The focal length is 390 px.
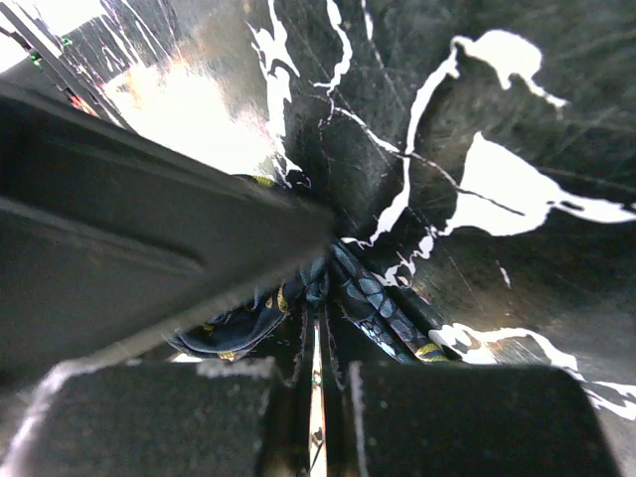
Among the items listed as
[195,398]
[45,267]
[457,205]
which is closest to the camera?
[195,398]

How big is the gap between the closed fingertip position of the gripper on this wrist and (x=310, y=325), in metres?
0.038

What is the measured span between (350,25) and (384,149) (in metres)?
0.021

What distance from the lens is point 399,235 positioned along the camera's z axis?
0.280 ft

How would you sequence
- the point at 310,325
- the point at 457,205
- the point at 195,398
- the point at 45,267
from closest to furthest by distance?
the point at 195,398, the point at 457,205, the point at 45,267, the point at 310,325

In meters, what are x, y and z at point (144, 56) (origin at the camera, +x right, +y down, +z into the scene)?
(-0.065, -0.069, 0.142)

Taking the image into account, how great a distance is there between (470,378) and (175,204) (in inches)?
3.05

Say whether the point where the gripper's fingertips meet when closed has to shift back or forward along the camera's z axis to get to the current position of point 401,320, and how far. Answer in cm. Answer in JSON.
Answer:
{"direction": "back", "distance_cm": 3.1}

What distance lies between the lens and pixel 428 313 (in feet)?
0.345

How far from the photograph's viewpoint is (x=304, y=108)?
0.078m

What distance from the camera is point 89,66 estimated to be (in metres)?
0.275

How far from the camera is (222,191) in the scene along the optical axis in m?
0.095

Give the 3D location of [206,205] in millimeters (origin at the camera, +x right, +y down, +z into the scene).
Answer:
(-28, -9, 93)

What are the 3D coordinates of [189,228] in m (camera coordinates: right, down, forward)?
(-0.031, -0.003, 0.091)

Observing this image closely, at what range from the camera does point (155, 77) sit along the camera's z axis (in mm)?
152

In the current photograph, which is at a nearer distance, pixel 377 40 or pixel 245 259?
pixel 377 40

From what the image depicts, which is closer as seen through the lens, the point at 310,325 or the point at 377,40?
the point at 377,40

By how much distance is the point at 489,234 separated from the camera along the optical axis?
0.061 meters

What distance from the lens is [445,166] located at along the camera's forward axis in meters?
0.057

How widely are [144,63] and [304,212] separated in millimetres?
103

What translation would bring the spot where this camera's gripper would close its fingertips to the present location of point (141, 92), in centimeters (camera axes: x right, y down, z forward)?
(-8.9, -9.5, 4.5)

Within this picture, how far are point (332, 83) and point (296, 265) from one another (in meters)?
0.044

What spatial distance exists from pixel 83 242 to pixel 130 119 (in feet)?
0.836

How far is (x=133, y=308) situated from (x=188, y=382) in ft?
0.193

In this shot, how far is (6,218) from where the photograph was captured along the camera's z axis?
8.1cm

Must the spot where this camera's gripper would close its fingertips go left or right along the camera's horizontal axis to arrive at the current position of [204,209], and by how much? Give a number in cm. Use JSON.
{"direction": "left", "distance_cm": 2.6}

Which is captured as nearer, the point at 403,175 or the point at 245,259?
the point at 403,175
